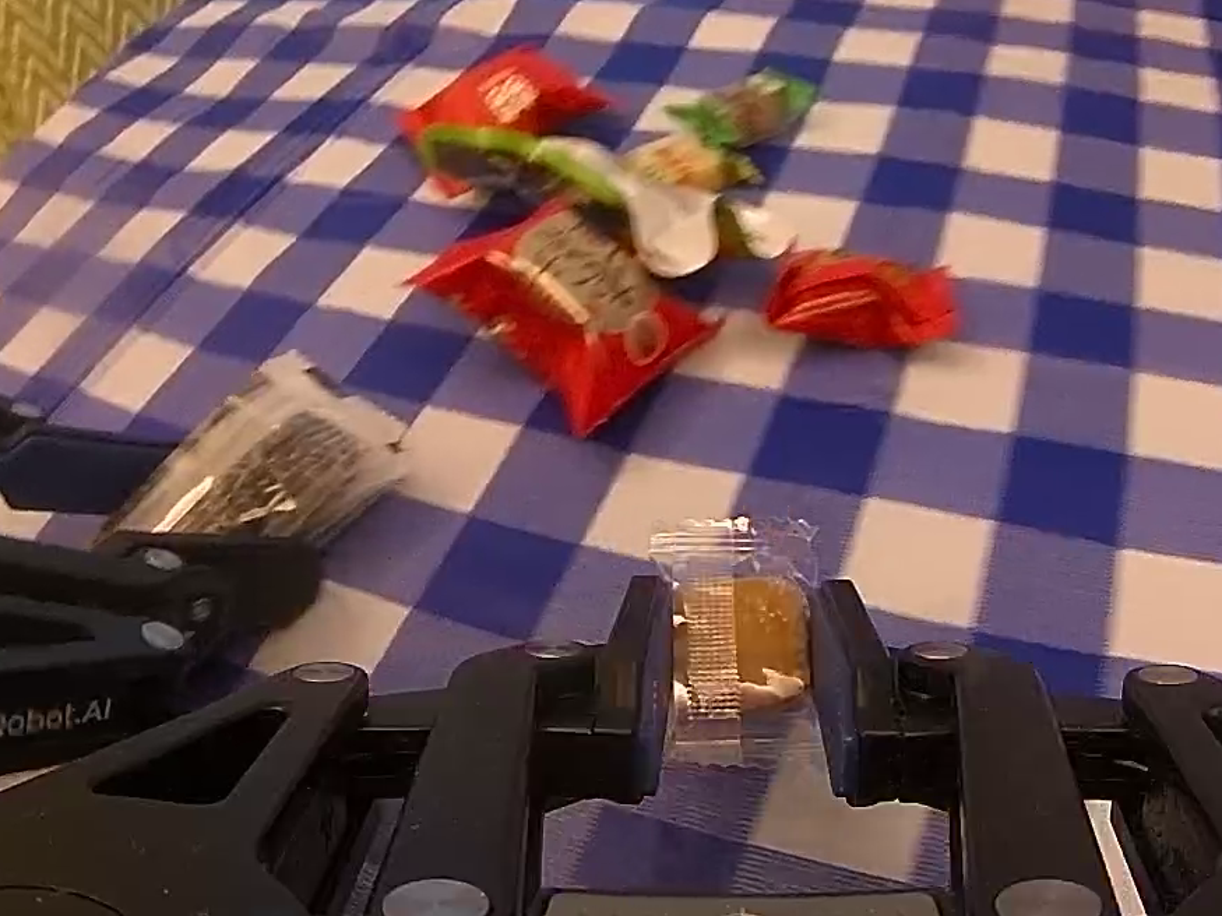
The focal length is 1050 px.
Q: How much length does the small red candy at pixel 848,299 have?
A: 1.8 inches
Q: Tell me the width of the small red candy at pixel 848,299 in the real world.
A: 0.9 inches
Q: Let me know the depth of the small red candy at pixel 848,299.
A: 10.0 inches
